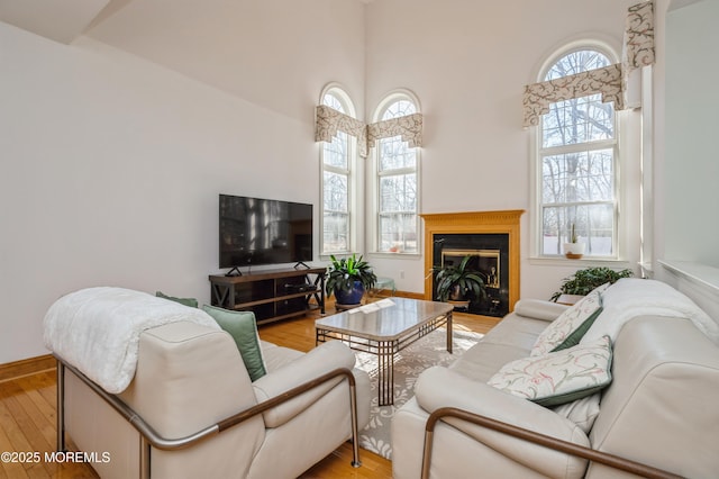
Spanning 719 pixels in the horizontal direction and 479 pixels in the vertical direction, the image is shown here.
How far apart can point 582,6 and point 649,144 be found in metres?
2.47

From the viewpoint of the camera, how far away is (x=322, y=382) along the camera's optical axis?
1411 millimetres

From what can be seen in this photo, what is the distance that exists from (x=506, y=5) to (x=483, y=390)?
18.0 ft

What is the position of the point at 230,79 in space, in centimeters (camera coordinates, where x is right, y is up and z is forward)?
(-154, 191, 405)

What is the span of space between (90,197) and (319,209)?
290 cm

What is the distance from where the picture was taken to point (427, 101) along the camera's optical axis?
544cm

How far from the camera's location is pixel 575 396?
1.04 meters

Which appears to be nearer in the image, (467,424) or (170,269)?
(467,424)

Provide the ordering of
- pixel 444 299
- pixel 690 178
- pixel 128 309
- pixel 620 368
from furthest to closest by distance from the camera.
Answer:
1. pixel 444 299
2. pixel 690 178
3. pixel 128 309
4. pixel 620 368

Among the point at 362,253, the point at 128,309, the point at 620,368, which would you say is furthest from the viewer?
the point at 362,253

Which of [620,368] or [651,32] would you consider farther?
[651,32]

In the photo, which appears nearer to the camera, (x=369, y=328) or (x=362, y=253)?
(x=369, y=328)

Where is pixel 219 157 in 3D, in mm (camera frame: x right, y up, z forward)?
(-1636, 953, 3963)

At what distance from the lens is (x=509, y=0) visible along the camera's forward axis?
4711mm

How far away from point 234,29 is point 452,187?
3578mm

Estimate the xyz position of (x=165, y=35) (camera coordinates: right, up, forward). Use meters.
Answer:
(-1.96, 2.06, 3.42)

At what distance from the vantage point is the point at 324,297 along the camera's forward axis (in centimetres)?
476

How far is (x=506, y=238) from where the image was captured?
15.6 feet

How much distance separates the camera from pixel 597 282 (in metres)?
3.82

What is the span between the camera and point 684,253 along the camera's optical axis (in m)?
2.17

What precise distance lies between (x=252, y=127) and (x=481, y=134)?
3.21 m

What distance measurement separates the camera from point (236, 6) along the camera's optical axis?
13.3 ft

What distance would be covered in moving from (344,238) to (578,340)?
4.52 meters
